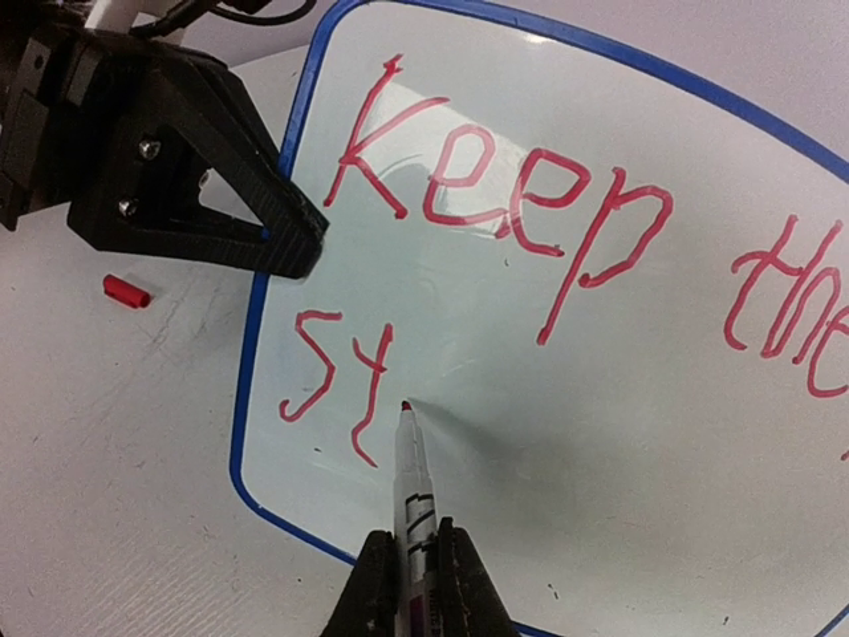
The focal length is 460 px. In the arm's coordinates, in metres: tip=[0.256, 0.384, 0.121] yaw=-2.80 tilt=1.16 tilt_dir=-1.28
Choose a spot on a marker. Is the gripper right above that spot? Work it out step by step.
Marker: pixel (419, 620)
Where the gripper would land: (424, 550)
Offset right in the image: about -0.004 m
Offset up in the image: about -0.017 m
Image right, in the arm's axes = (cos(yaw), sin(yaw)) = (cos(-2.80), sin(-2.80)) = (-0.942, -0.335)
Image up, in the arm's axes = (-sin(yaw), cos(yaw)) = (0.335, -0.942)
Move = offset right * image right + offset up * image up = -0.004 * (-0.942, -0.335) + (-0.017) * (0.335, -0.942) = (-0.002, 0.017) m
Target = tip + move = (0.256, 0.384) + (-0.002, 0.017) = (0.254, 0.401) m
Distance to move = sqrt((-0.002)^2 + 0.017^2) = 0.017 m
Lined up (within 0.02 m)? 0.017 < 0.02, so yes
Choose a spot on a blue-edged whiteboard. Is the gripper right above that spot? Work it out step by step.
Blue-edged whiteboard: pixel (585, 258)
Where the gripper would land: (424, 550)
Offset right in the image: about 0.040 m
Offset up in the image: about 0.065 m
Image right, in the arm's axes = (cos(yaw), sin(yaw)) = (cos(-2.80), sin(-2.80)) = (-0.942, -0.335)
Image up, in the arm's axes = (-sin(yaw), cos(yaw)) = (0.335, -0.942)
Move = offset right * image right + offset up * image up = 0.040 * (-0.942, -0.335) + 0.065 * (0.335, -0.942) = (-0.016, -0.075) m
Target = tip + move = (0.256, 0.384) + (-0.016, -0.075) = (0.240, 0.309) m
Distance to move = sqrt((-0.016)^2 + (-0.075)^2) = 0.077 m
Lined up (within 0.02 m)? 0.077 >= 0.02, so no
